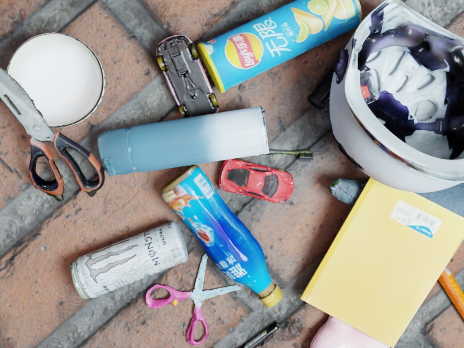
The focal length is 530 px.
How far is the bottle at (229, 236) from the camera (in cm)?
71.6
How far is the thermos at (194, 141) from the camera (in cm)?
69.0
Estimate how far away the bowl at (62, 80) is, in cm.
67.9
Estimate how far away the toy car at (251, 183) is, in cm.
73.3
